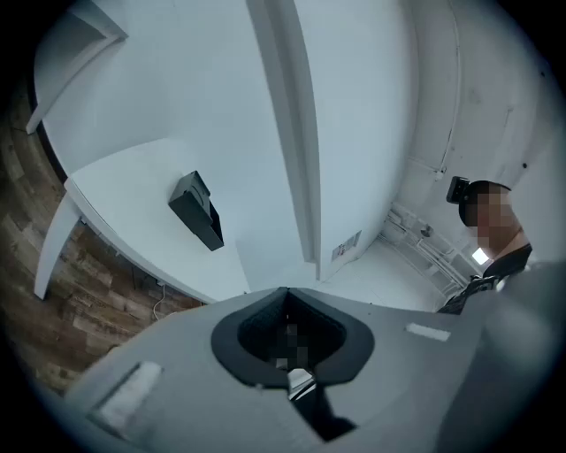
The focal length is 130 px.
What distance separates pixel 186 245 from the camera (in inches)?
12.46

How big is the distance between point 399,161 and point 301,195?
1.282m

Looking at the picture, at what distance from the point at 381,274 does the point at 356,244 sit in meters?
0.728

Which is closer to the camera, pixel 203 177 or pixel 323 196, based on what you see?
pixel 203 177

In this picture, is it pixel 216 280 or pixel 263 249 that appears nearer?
pixel 216 280

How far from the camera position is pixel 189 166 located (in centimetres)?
55.5

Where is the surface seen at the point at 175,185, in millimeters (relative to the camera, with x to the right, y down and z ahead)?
(-395, -144, 398)

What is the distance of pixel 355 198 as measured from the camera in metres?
1.094

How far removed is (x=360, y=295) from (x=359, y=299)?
0.055 meters

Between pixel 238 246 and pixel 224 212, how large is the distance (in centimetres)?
31.2

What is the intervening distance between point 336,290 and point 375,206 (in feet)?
4.402

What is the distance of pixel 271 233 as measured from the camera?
3.493 ft

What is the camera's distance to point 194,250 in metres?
0.346

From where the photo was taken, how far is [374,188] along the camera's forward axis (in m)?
1.165

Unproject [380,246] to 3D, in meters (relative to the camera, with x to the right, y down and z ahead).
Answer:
(1.735, 0.390, 2.080)

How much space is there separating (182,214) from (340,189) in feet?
3.095

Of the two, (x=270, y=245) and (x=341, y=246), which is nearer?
(x=270, y=245)

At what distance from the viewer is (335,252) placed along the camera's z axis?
1535 millimetres

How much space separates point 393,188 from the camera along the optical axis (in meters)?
1.391

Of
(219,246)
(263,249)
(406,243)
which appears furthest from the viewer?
(406,243)

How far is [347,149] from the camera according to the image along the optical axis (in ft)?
2.410

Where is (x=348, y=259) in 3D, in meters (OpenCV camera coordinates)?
(1.000, 0.548, 1.939)

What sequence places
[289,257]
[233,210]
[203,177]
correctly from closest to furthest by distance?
[203,177], [233,210], [289,257]
